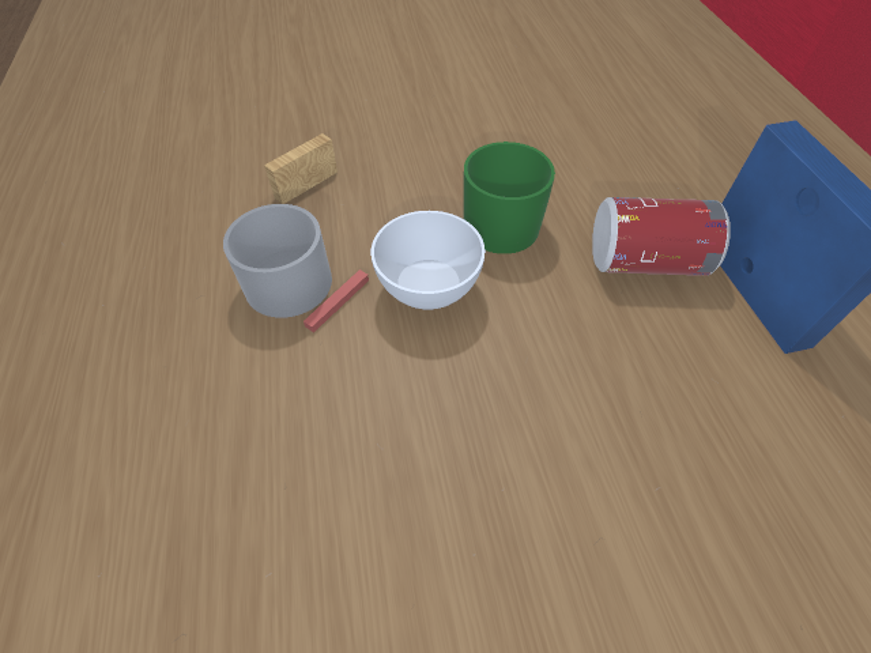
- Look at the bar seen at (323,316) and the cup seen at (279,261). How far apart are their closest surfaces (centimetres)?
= 0.9
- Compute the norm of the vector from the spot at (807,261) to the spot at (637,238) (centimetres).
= 13.7
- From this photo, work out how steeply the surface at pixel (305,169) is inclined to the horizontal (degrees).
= 90
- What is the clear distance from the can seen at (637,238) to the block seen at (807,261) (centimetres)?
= 1.2
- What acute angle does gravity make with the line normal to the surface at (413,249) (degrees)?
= 58
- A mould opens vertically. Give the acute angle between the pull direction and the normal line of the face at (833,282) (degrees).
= 90
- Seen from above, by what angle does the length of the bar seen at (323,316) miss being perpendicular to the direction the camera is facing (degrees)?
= 54
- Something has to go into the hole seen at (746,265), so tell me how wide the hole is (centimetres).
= 1.7
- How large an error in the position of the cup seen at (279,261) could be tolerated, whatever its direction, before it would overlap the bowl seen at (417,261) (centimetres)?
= 4.7
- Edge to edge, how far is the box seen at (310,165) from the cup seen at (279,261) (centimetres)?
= 7.6
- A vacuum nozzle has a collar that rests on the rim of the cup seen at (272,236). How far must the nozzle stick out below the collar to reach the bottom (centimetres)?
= 5.9
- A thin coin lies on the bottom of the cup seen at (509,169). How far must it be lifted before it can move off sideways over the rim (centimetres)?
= 7.3
